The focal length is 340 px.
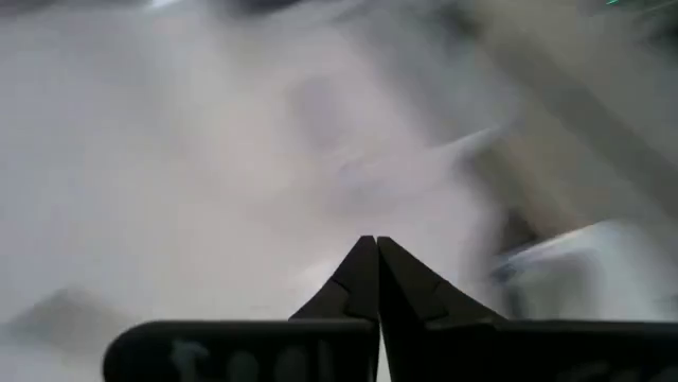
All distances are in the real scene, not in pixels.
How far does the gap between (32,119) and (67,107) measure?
32mm

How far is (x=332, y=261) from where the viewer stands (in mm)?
290

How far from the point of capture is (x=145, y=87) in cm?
37.1

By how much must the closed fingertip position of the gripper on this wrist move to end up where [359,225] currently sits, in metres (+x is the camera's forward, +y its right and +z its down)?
(0.198, 0.003, 0.010)

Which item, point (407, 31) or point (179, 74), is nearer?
point (179, 74)

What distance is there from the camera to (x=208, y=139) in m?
0.34

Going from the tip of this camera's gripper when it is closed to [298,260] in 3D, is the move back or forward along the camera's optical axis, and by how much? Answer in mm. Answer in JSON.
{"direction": "forward", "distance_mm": 180}

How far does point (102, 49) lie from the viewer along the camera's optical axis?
0.40m

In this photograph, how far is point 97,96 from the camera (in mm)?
361

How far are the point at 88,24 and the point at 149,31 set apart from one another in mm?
74

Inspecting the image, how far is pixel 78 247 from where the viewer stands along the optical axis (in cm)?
28.2

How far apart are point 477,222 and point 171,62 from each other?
374mm

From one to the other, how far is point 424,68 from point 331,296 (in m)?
0.39

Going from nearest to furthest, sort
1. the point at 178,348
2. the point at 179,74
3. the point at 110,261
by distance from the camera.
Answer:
the point at 178,348, the point at 110,261, the point at 179,74

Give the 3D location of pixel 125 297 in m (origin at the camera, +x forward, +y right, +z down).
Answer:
(0.265, -0.171, 0.081)

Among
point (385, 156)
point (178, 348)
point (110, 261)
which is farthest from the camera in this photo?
point (385, 156)

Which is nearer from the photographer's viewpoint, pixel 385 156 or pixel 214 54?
pixel 385 156

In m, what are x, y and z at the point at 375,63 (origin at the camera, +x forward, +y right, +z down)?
(0.410, 0.037, -0.155)

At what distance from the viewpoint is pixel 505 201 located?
1.077 ft

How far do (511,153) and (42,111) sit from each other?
1.580 feet

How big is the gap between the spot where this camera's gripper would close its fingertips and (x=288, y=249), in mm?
195

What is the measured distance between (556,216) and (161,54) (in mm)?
460

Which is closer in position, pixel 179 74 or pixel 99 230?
pixel 99 230

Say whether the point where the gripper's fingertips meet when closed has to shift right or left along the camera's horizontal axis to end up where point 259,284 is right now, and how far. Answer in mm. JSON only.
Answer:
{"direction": "left", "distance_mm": 80}

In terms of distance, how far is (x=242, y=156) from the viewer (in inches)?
13.20

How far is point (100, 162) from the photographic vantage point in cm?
32.2

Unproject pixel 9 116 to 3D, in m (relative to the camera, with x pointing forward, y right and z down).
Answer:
(0.342, -0.337, -0.077)
